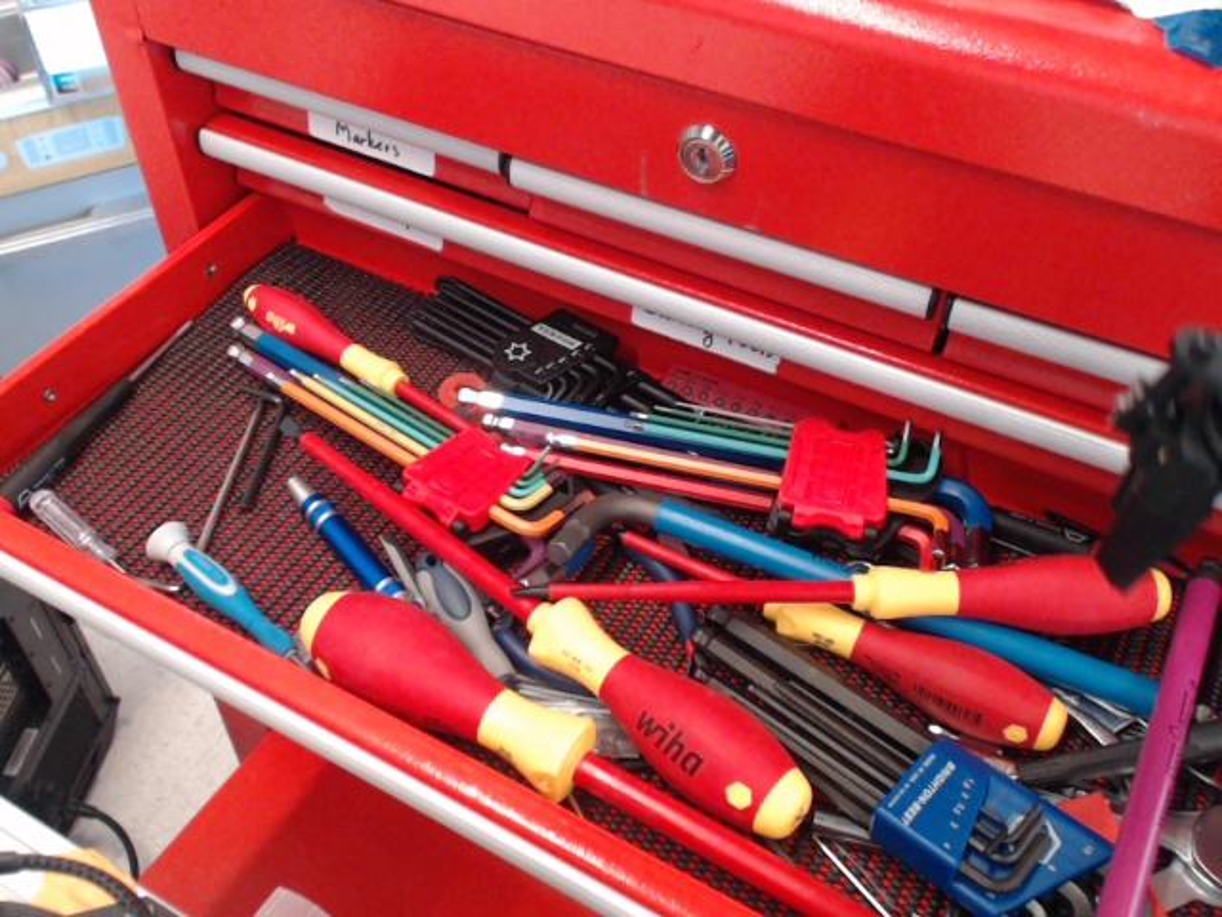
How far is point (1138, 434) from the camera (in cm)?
26.7
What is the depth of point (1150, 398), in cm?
26.2
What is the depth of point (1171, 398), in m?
0.259
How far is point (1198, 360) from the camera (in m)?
0.246
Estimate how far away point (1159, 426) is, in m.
0.262
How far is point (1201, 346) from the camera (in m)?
0.249
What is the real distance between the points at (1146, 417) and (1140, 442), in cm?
0.8
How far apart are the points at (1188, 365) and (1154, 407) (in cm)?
1.7
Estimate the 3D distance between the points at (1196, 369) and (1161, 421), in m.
0.018
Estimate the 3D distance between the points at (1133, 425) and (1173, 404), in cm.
1.0
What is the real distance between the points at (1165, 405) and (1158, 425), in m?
0.005
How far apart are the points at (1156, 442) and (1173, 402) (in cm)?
1.0
